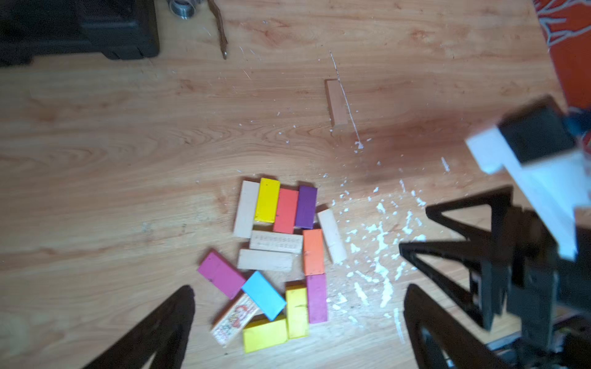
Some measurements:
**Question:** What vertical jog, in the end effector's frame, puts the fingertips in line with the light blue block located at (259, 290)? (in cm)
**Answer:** 17.0 cm down

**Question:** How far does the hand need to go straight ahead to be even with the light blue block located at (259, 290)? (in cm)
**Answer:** About 12.7 cm

